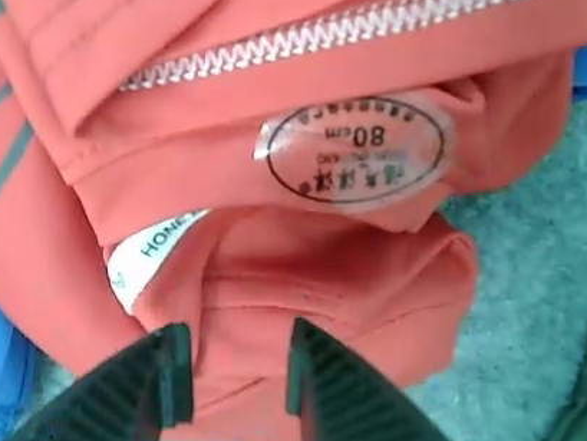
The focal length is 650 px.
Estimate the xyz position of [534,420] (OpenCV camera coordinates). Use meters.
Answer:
(0.072, 0.061, 0.207)

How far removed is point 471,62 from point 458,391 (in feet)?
0.377

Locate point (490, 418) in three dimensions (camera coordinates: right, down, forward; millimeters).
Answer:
(59, 60, 205)

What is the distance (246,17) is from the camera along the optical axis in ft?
0.364

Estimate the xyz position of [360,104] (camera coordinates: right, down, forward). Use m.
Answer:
(0.012, -0.020, 0.116)

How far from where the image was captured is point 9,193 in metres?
0.121

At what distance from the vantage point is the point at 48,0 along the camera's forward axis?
101mm

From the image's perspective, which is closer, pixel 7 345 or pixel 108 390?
pixel 108 390

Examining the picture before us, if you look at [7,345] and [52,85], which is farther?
[7,345]

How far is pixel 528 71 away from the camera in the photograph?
12.9cm

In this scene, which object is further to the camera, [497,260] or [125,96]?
[497,260]

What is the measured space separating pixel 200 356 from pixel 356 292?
38 mm

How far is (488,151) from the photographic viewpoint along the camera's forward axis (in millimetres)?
135

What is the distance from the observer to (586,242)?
7.14 inches

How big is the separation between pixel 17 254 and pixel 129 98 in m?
0.040

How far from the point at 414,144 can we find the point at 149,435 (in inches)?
2.73

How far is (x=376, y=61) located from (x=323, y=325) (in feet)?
0.202

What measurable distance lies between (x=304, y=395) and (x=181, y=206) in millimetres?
42

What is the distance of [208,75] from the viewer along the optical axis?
114 mm

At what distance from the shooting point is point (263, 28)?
11.2 cm

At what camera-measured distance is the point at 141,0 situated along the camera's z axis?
104mm
